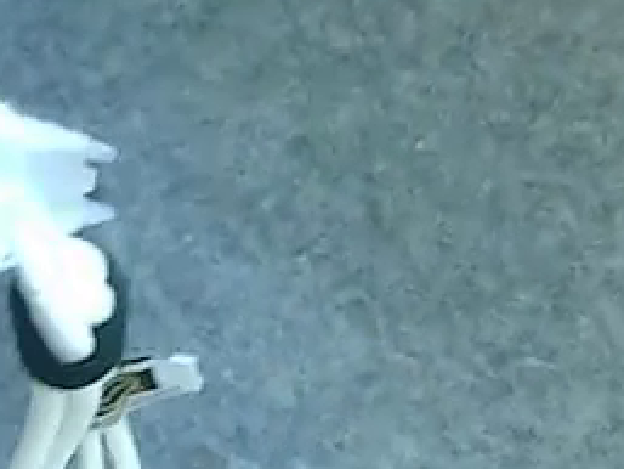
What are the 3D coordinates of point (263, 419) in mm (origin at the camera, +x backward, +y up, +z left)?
(-303, -51, 13)

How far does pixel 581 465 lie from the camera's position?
31.7cm

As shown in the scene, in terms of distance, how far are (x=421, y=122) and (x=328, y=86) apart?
0.030m

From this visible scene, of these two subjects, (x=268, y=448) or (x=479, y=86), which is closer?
(x=268, y=448)

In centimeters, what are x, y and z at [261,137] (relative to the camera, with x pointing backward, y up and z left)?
(-33.0, 2.9, 1.5)

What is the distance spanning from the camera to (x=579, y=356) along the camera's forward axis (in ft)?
1.070

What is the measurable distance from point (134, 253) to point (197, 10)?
80 millimetres

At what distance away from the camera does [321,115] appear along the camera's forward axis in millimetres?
336

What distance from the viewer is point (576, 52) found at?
1.171 ft

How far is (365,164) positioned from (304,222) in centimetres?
2.7

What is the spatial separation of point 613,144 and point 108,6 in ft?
0.519

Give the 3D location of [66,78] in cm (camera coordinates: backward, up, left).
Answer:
(-32.5, 4.7, 7.3)

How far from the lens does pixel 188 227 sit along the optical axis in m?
0.317

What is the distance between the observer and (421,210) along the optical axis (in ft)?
1.090

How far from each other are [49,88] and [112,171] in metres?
0.032

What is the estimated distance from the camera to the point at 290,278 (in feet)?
1.042

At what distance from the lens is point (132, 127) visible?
1.062ft

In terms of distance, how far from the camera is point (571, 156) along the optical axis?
13.60 inches

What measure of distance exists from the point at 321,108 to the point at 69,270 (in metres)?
0.198
